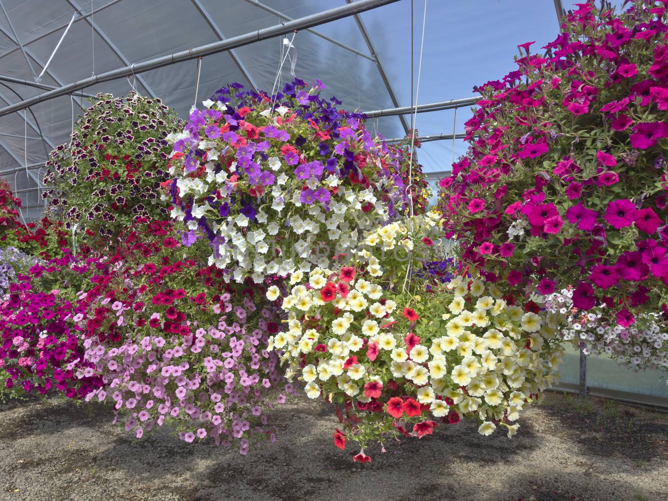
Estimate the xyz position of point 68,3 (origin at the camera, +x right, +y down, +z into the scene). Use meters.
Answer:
(-3.24, -3.02, 6.02)

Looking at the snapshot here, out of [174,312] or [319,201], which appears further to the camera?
[174,312]

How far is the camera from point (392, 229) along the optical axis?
5.79ft

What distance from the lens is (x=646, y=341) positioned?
12.8 feet

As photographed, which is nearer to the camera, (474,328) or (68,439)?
(474,328)

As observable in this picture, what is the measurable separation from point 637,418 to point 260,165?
3893 millimetres

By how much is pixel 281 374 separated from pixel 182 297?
55 cm

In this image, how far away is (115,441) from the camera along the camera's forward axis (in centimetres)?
322

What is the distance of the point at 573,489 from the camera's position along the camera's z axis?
2.77m

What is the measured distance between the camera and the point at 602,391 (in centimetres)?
453

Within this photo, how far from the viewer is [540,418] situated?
13.1ft

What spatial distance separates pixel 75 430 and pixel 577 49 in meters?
3.62

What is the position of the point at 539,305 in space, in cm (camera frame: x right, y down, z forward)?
(61, 16, 152)

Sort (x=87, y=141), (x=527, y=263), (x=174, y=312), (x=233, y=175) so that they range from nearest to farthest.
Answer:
(x=527, y=263) < (x=233, y=175) < (x=174, y=312) < (x=87, y=141)

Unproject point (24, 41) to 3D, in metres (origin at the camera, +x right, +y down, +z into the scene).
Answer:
(-4.25, -2.86, 6.75)

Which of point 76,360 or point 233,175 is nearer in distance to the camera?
point 233,175

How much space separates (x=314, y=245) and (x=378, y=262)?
266 millimetres

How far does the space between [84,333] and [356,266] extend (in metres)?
1.47

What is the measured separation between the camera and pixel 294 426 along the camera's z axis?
358cm

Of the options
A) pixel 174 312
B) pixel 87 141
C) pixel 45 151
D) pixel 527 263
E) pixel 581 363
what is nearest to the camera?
pixel 527 263

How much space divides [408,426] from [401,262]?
3.96ft

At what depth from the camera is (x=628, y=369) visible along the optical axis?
440cm

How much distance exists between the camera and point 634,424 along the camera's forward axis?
3925 millimetres
